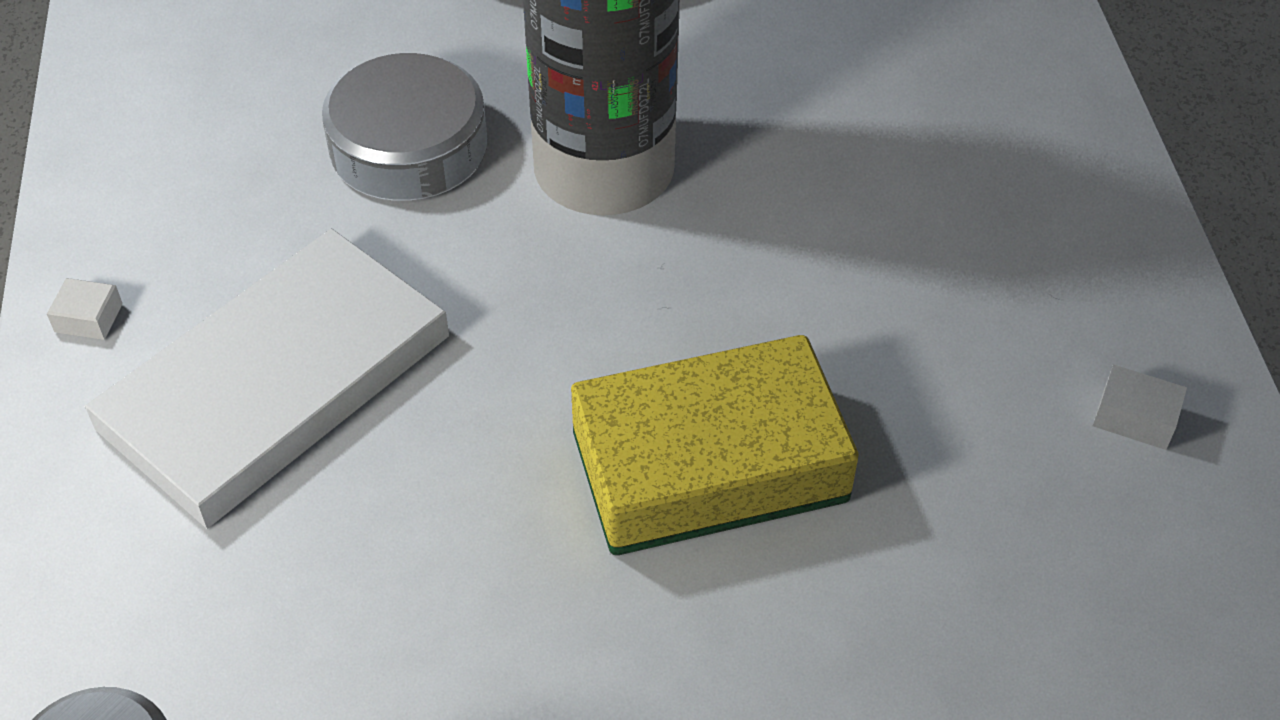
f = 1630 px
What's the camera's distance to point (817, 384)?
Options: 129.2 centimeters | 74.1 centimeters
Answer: 74.1 centimeters
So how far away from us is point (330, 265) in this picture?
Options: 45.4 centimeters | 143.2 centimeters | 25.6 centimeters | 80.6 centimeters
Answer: 80.6 centimeters
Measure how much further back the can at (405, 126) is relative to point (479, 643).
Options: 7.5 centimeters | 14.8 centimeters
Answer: 14.8 centimeters
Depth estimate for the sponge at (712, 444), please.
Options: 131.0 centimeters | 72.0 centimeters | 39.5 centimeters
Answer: 72.0 centimeters
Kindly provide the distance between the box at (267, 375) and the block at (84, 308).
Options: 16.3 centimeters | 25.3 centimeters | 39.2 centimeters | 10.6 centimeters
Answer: 10.6 centimeters
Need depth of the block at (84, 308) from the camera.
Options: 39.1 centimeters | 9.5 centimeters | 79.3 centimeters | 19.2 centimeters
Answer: 79.3 centimeters
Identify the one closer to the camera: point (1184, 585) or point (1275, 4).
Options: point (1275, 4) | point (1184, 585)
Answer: point (1184, 585)
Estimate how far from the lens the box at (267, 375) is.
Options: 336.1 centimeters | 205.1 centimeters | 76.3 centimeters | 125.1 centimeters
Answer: 76.3 centimeters
